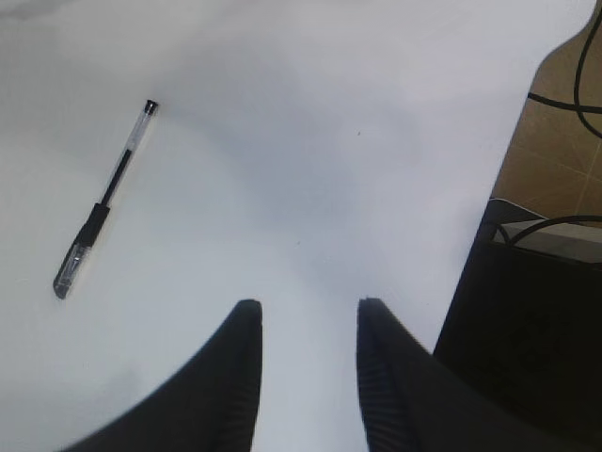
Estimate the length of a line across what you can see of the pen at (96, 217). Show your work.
Physical size ≈ 14.9 cm
Endpoints: (56, 294), (156, 103)
Size in the image = sqrt((156 - 56)^2 + (294 - 103)^2) = 216 px
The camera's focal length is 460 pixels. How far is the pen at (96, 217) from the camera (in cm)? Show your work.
Distance = focal length * physical size / size in the image = 460 * 14.9 / 216 = 31.7 cm
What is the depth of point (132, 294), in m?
0.32
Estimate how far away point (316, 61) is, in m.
0.35
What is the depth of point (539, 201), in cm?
107.5
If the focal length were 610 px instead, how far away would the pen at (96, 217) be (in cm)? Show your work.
Distance = focal length * physical size / size in the image = 610 * 14.9 / 216 = 42.1 cm
